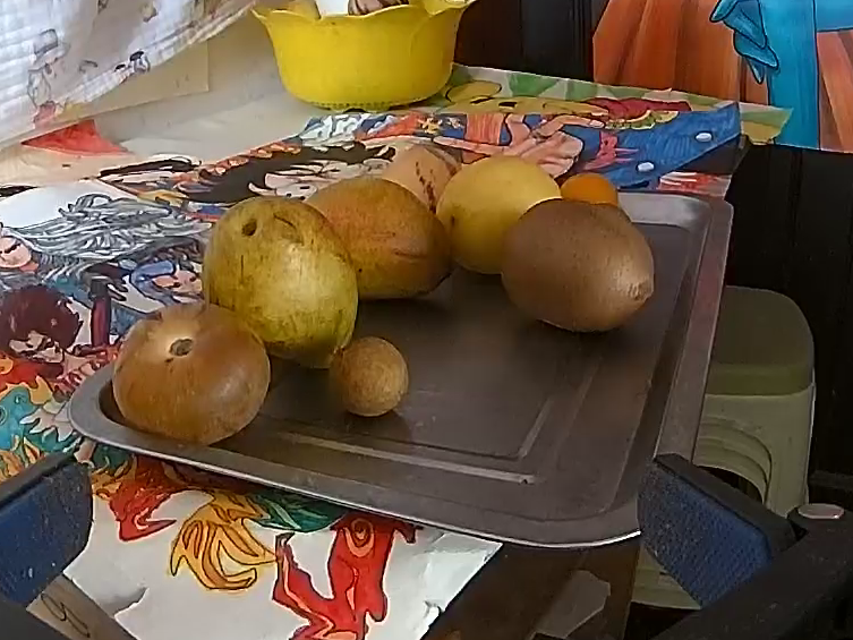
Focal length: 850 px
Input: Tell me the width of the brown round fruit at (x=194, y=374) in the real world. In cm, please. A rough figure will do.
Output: 5
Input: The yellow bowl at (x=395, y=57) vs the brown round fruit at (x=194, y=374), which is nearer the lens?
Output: brown round fruit
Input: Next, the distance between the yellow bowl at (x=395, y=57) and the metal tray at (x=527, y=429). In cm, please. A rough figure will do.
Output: 54
